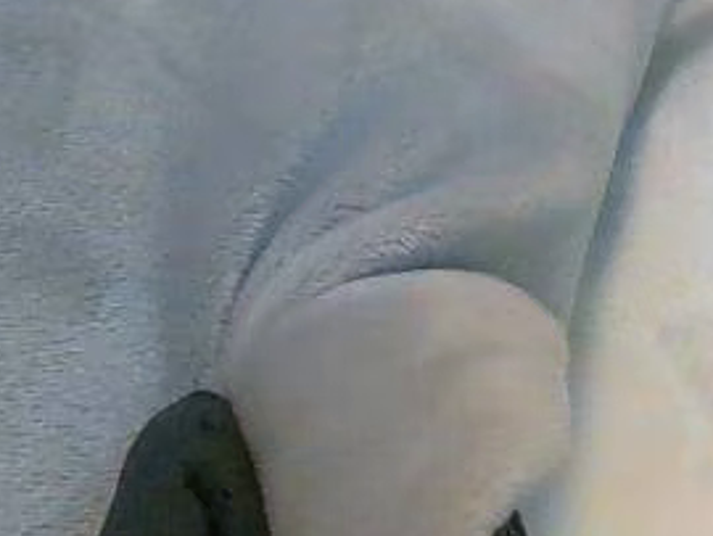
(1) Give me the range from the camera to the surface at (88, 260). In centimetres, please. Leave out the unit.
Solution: 10.6
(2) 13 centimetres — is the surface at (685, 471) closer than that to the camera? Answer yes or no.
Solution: no
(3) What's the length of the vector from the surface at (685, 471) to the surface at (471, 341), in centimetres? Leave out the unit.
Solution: 17.5
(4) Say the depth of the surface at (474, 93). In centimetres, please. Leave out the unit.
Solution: 13.4
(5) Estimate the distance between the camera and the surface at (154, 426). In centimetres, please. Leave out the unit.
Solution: 8.8
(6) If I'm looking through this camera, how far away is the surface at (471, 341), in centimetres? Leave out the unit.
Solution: 8.5
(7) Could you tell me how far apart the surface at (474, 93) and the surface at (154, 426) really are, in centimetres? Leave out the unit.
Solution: 6.5
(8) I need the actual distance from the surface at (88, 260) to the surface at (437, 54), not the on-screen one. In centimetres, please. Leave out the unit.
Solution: 5.3
